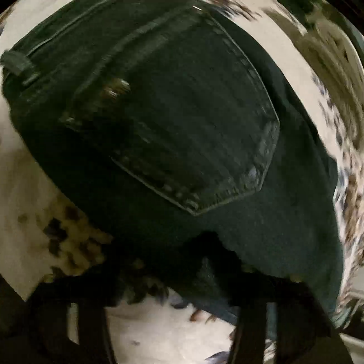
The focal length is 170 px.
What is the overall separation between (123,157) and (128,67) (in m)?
0.069

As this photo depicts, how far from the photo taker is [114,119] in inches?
4.03

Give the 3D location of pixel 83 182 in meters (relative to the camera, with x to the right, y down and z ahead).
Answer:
(-0.062, 0.000, 0.095)

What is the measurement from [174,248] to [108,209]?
0.050 meters

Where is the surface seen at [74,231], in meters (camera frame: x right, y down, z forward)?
(-0.072, 0.033, 0.095)

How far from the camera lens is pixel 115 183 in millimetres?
101

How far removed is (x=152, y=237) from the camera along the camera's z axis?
4.12 inches

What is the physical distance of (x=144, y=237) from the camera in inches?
4.08

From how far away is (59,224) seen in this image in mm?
91

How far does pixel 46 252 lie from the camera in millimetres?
85

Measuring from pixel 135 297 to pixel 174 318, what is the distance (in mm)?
42

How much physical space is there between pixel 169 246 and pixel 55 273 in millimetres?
88

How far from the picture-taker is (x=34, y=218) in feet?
0.274

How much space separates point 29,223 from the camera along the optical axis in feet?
0.266
